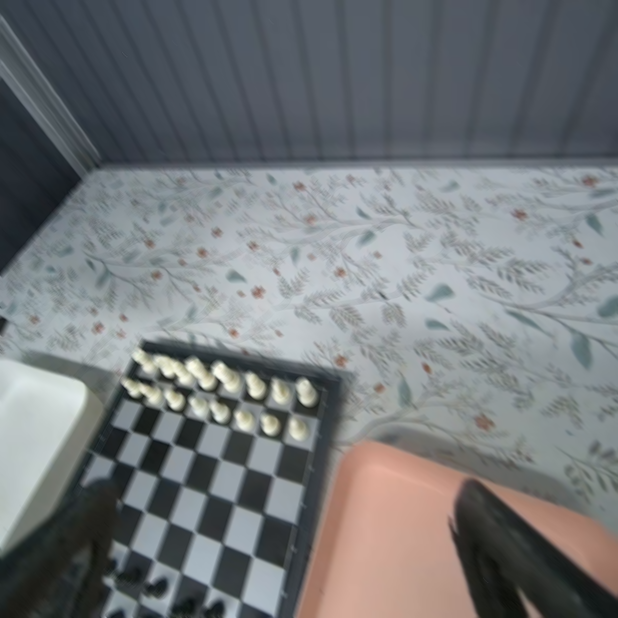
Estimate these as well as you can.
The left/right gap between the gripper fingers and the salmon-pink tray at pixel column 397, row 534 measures 0.090 m right.
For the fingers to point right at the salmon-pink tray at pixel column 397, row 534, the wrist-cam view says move down.
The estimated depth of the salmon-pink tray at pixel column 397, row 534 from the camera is 0.274 m.
